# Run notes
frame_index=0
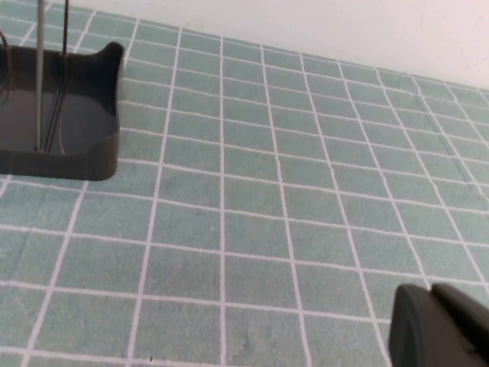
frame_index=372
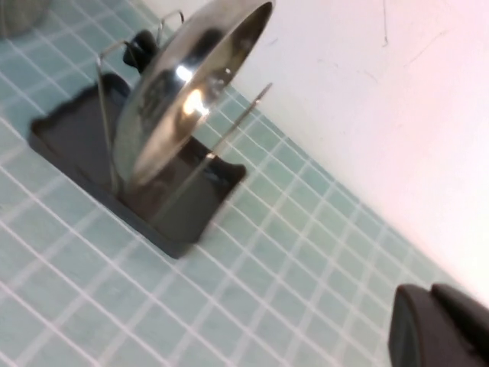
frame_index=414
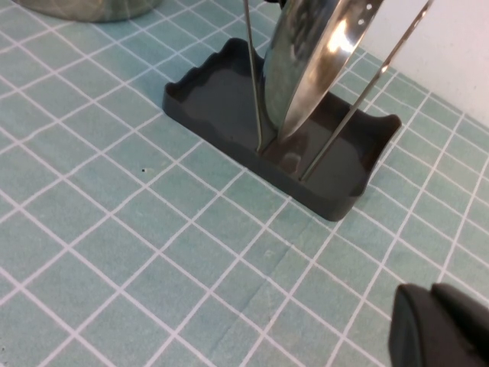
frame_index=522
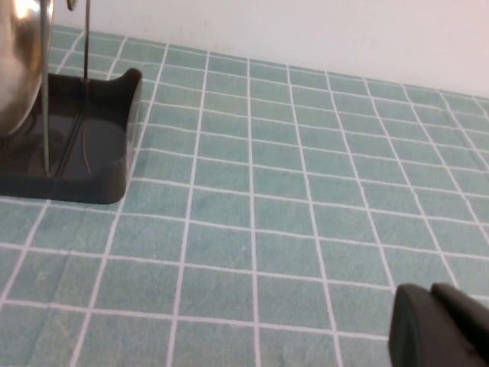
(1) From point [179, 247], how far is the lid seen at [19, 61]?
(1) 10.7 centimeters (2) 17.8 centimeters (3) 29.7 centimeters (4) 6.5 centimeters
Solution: (2) 17.8 centimeters
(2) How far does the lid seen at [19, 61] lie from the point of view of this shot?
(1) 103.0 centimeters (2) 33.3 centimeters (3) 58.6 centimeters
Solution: (2) 33.3 centimeters
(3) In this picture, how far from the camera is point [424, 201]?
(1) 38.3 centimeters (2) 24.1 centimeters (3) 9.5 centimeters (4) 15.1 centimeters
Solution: (1) 38.3 centimeters
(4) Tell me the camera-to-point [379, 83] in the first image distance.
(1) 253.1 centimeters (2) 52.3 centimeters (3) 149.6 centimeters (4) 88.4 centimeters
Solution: (2) 52.3 centimeters
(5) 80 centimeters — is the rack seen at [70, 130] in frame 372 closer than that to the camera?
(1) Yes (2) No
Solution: (1) Yes
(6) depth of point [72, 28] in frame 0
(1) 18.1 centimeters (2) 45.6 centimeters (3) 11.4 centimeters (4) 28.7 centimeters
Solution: (2) 45.6 centimeters
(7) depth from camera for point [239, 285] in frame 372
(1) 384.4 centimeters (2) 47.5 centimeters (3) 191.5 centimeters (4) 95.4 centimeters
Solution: (2) 47.5 centimeters
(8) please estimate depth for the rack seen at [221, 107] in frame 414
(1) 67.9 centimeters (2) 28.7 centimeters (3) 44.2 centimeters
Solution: (3) 44.2 centimeters
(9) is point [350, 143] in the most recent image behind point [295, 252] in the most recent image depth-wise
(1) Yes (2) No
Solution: (1) Yes
